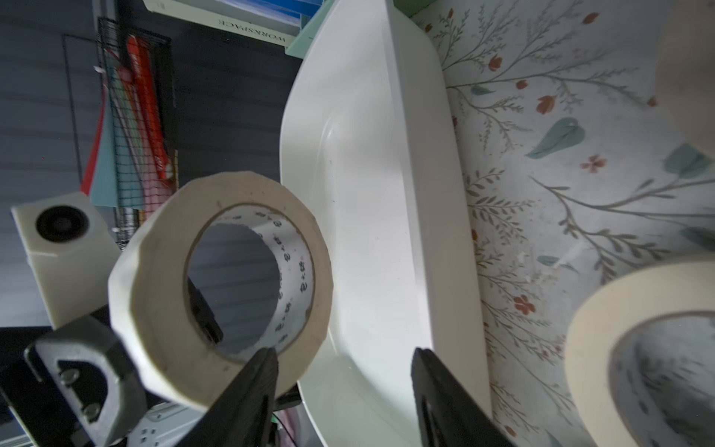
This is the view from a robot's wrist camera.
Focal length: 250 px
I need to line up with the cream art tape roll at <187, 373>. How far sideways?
2.7 inches to the left

